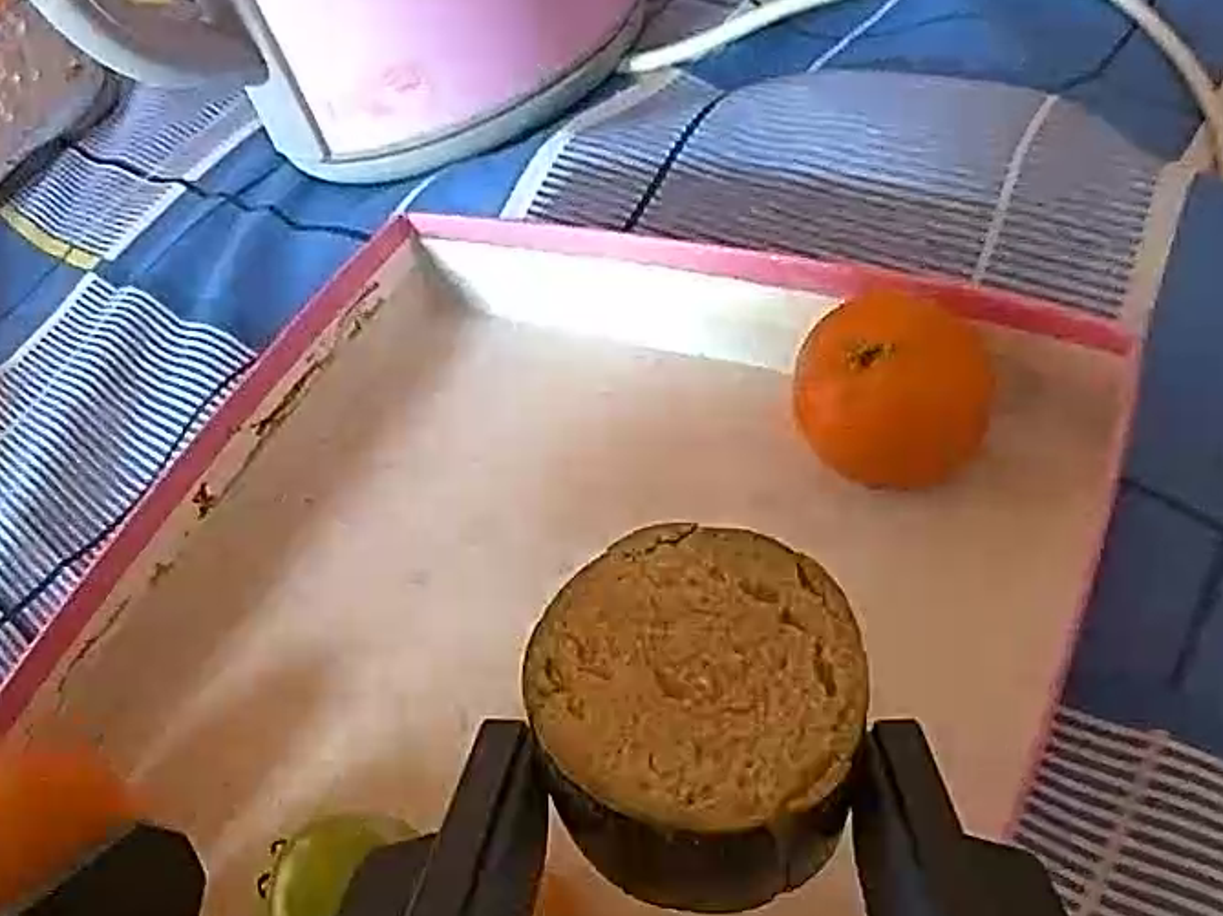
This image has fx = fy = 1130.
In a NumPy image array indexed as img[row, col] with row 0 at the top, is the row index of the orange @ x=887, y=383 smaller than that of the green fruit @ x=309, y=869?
yes

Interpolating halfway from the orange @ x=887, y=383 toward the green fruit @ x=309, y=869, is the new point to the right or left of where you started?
left

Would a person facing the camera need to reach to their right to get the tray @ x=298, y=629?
yes

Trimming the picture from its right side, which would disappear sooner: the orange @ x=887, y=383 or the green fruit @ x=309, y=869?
the orange

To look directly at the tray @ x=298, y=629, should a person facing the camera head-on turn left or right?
right

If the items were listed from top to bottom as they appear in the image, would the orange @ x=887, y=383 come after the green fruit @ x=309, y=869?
no

